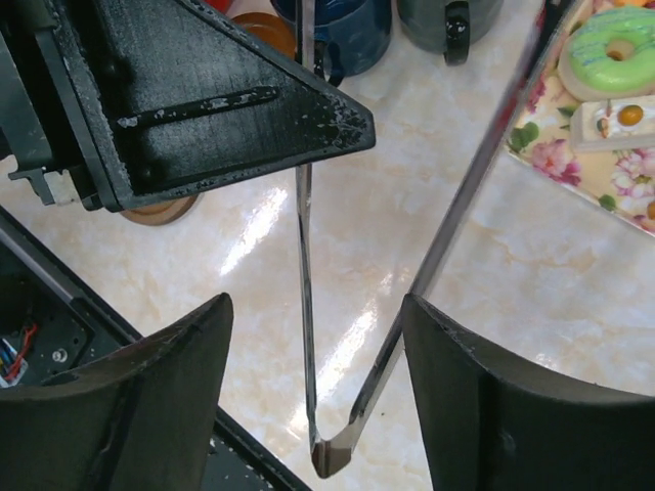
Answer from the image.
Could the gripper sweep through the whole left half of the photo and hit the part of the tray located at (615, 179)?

no

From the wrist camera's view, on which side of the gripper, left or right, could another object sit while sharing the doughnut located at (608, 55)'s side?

right

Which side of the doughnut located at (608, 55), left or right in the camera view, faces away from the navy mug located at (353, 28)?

right

